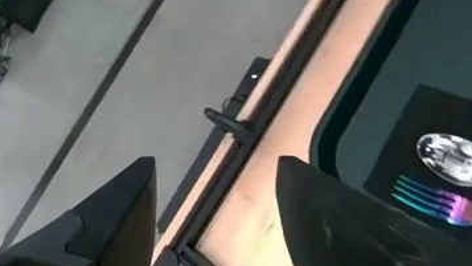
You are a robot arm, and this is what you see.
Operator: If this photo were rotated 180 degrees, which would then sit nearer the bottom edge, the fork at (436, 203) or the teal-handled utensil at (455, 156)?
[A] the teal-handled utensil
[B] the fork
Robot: A
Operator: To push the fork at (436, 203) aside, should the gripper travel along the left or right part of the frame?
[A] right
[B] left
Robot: A
